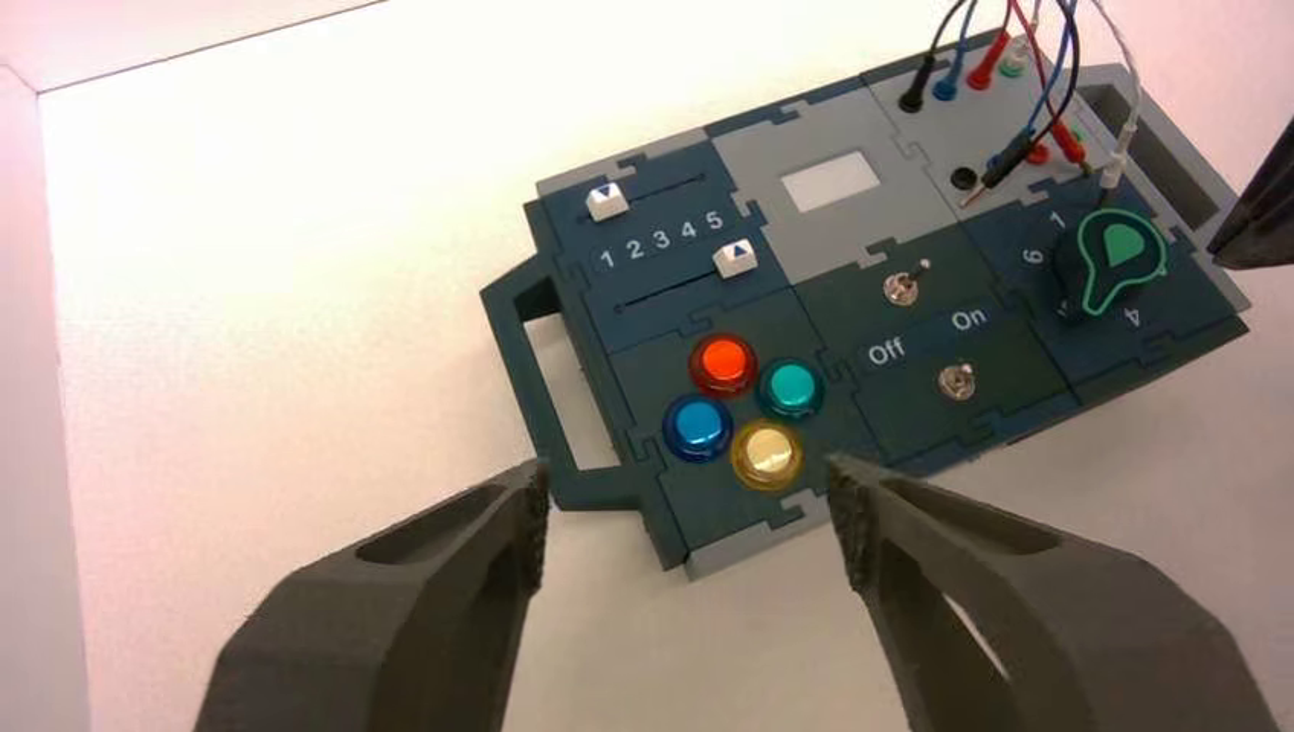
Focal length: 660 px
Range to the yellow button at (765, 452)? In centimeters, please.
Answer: 29.7 cm
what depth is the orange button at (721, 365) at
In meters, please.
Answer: 0.308 m
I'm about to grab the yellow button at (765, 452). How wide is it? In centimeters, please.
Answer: 3.3 cm
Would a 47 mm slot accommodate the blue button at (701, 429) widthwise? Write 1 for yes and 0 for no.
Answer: 1
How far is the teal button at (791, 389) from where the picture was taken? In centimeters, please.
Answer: 30.3 cm
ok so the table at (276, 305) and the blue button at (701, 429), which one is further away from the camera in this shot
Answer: the table
